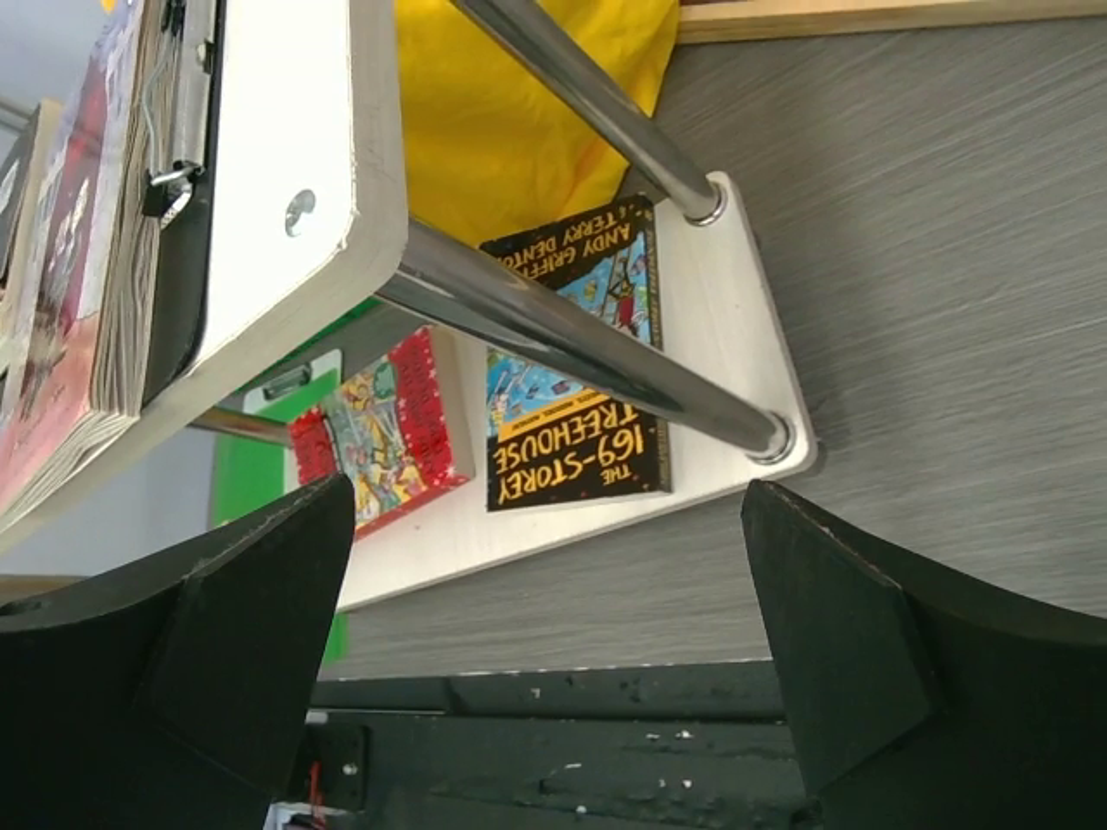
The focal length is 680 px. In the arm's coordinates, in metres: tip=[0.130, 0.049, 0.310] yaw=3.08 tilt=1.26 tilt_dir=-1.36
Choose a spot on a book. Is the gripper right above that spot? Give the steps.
Book: at (390, 431)
Spot straight below the gripper: (901, 567)
Offset right in the image ~ -0.342 m
Offset up in the image ~ 0.115 m
Image right, in the arm's axes = (cos(yaw), sin(yaw)) = (cos(3.08), sin(3.08)) = (-0.998, 0.062)
Image up, in the arm's axes = (-sin(yaw), cos(yaw)) = (-0.062, -0.998)
Move = offset right * image right + offset up * image up = -0.342 * (-0.998, 0.062) + 0.115 * (-0.062, -0.998) = (0.334, -0.136) m
Target = tip + move = (0.130, 0.049) + (0.334, -0.136) = (0.464, -0.087) m
Distance to move = sqrt(0.334**2 + (-0.136)**2) = 0.361 m
Lined up (within 0.02 m)? 0.361 >= 0.02, so no
